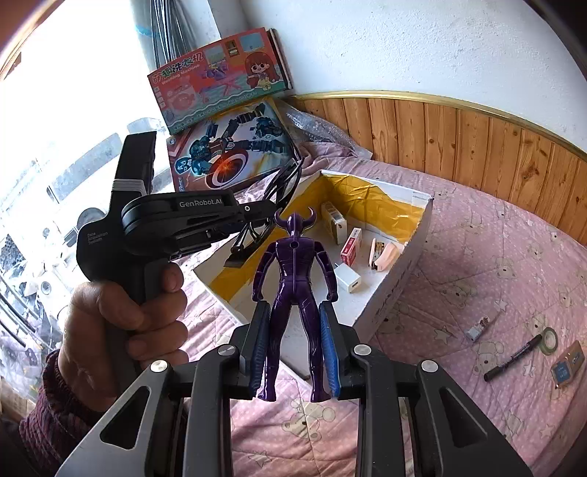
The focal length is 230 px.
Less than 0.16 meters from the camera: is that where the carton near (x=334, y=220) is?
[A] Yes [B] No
B

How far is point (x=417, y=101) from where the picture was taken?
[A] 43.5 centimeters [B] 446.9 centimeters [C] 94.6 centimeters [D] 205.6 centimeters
A

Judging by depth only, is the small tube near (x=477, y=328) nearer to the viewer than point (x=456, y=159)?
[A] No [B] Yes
B

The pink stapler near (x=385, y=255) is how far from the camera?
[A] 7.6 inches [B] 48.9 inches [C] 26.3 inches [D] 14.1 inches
D

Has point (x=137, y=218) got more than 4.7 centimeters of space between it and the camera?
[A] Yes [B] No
A

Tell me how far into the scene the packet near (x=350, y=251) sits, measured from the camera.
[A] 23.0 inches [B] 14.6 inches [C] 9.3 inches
B

